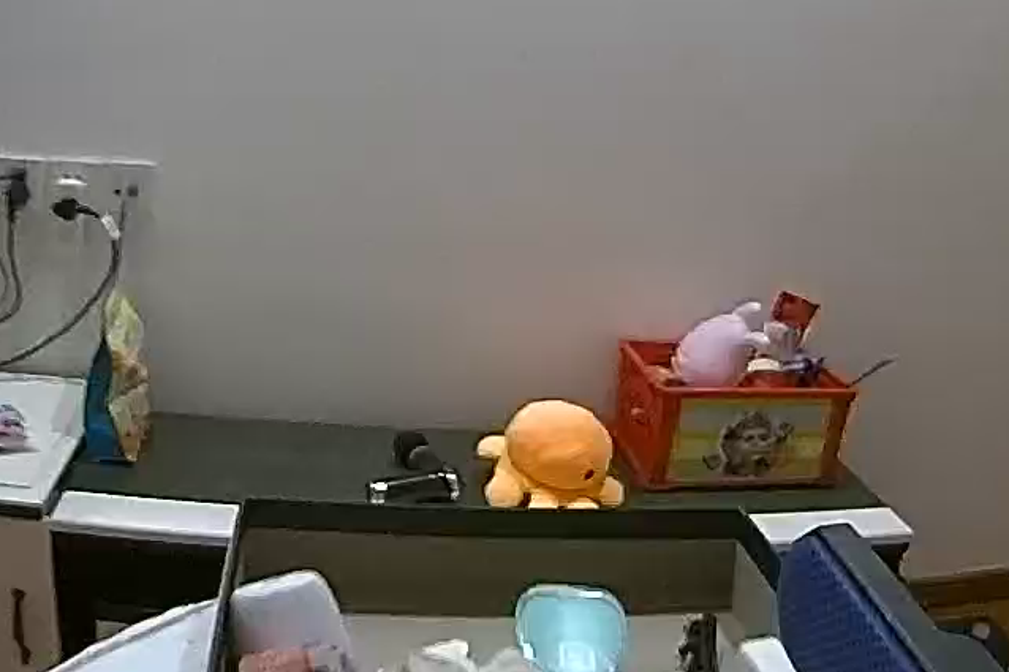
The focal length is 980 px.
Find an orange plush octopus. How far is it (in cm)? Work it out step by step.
Pixel: (549, 457)
Opposite edges: (487, 466), (614, 449)
Apparent size = √((614 - 487)² + (466 - 449)²) = 128 px
Real size ≈ 16.9 cm
Distance from the camera = focal length × real size / apparent size = 980 × 16.9 / 128 = 129.4 cm
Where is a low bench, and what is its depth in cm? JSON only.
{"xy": [260, 457], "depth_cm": 135.0}
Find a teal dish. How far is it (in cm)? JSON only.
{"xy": [570, 633], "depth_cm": 41.5}
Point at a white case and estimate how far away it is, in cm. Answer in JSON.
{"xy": [288, 607], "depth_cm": 39.3}
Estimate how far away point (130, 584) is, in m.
1.146
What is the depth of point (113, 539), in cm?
112.6
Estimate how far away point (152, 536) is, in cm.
112.4
